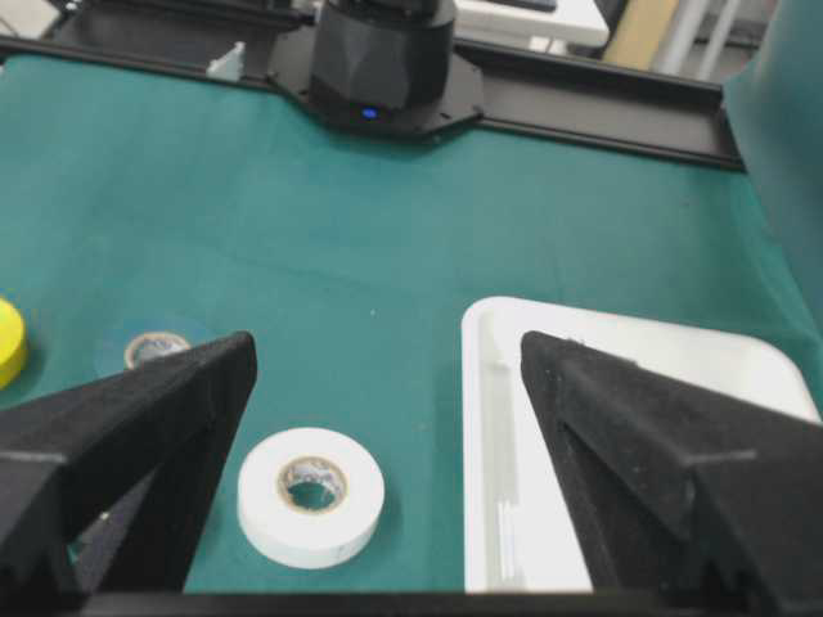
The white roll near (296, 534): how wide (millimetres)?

Around 73 mm.

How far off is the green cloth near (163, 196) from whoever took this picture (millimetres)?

Around 613 mm.

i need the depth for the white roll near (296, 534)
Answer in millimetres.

Around 404 mm.

